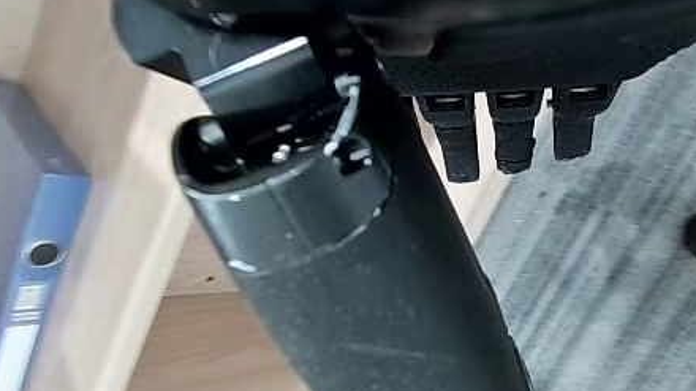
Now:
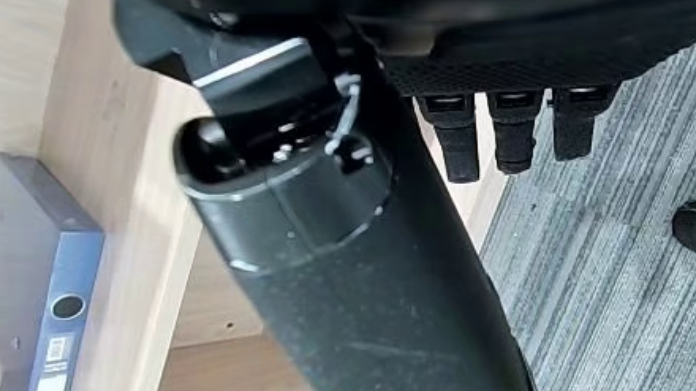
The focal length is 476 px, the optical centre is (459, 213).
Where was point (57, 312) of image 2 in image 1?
[32, 259]
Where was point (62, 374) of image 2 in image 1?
[33, 324]
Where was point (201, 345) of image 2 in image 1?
[178, 297]
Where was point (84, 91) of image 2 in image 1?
[78, 15]
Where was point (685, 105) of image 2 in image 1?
out of view
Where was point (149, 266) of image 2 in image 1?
[140, 221]
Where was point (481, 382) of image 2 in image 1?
on the gripper
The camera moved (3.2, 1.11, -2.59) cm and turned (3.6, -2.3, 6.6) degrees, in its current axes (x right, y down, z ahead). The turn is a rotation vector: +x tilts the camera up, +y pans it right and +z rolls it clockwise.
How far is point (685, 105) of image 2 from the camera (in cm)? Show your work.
In image 1: out of view, so can't triangulate
Estimated depth ≈ 58.9 cm
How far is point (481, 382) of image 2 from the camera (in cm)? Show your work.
In image 1: it moves with the camera, so can't triangulate
Estimated depth ≈ 7.6 cm
